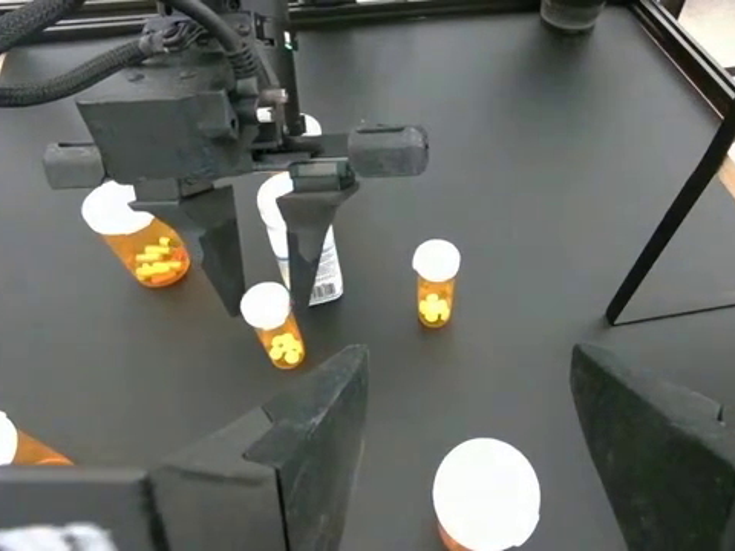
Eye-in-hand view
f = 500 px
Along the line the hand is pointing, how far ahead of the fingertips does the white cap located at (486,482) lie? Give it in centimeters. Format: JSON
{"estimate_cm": 6.9}
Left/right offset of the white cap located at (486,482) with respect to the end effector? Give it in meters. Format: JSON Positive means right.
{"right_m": 0.016}
